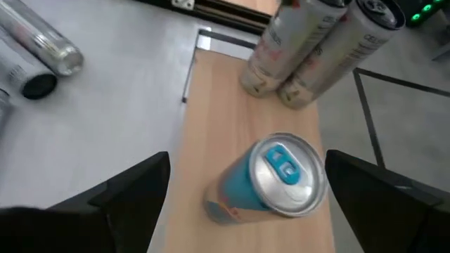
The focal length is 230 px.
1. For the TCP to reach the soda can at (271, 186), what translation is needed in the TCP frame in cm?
1.7 cm to the right, 2.6 cm down and 1.9 cm forward, relative to the hand.
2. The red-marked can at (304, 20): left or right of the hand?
Right, I think.
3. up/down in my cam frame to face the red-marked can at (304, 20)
It has to go up to point at the red-marked can at (304, 20).
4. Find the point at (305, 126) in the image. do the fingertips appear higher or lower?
In the image, the fingertips appear lower than the point at (305, 126).
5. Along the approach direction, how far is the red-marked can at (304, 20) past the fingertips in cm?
Something like 13.4 cm.
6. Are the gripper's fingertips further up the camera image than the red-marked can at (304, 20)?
No.
